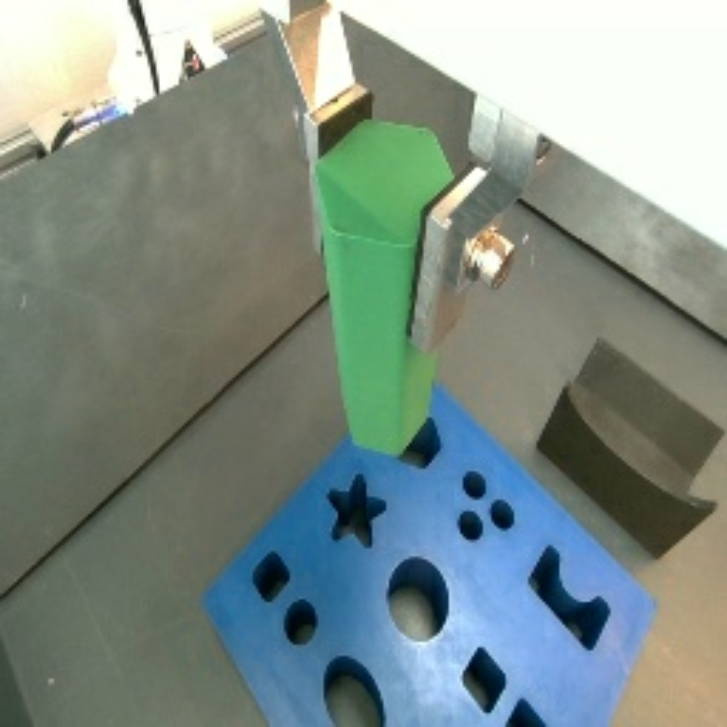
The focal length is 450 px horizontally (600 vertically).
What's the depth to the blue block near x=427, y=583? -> ~35.0 centimetres
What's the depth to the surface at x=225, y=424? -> ~44.0 centimetres
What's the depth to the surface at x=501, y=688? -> ~29.4 centimetres
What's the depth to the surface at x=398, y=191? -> ~12.8 centimetres
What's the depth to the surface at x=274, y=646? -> ~29.9 centimetres
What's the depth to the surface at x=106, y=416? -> ~38.6 centimetres
